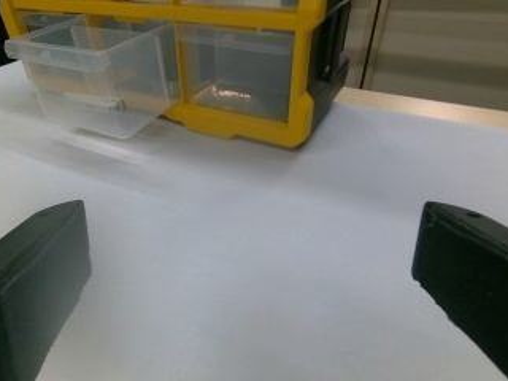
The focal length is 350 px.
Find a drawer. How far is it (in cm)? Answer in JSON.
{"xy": [94, 72], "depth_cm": 27.7}
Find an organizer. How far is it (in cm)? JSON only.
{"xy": [243, 65], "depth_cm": 31.5}
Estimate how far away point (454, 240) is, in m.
0.077
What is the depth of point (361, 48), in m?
1.447
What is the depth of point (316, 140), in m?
0.344
